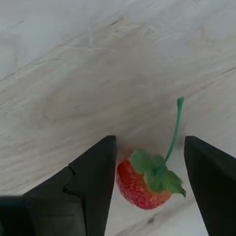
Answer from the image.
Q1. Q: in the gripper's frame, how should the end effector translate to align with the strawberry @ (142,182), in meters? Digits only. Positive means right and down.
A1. (-0.005, 0.013)

